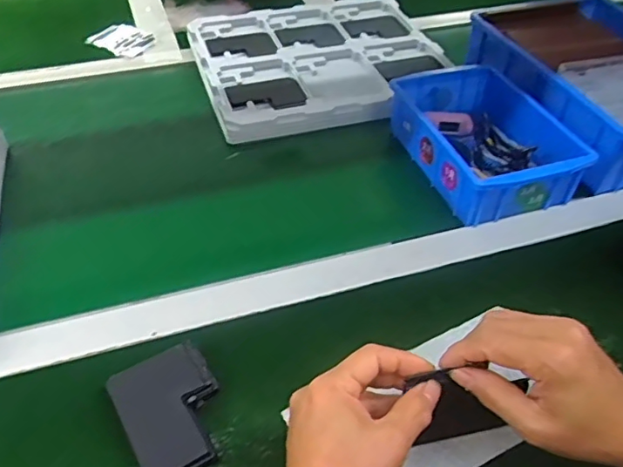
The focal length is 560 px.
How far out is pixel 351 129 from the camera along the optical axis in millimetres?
705

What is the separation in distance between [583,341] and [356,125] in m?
0.446

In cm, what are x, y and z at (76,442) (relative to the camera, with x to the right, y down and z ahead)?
(-16.2, 14.4, 38.9)

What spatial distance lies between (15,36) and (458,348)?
827mm

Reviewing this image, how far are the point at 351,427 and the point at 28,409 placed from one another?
0.804 feet

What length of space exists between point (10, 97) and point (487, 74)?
60.9cm

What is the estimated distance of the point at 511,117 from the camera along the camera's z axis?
64.2cm

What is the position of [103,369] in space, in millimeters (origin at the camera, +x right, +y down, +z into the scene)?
(-157, 103, 426)

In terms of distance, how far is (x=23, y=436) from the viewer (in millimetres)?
391

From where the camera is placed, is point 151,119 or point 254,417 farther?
point 151,119

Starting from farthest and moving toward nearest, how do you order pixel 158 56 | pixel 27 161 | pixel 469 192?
pixel 158 56, pixel 27 161, pixel 469 192

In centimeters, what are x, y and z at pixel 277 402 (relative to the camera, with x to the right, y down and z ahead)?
(-2.5, 12.6, 42.1)

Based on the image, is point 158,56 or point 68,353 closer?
point 68,353

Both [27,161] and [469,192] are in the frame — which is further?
[27,161]

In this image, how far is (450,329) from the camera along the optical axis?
0.470 meters

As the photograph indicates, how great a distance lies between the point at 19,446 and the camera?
38.5cm

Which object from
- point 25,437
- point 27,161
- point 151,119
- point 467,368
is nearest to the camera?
point 467,368

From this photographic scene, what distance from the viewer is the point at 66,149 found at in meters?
0.643

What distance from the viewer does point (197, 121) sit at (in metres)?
0.703

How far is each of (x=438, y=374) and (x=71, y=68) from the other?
2.194ft

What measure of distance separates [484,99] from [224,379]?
18.07 inches

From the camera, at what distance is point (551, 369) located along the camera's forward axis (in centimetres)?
31.3

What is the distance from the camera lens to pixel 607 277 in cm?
51.4
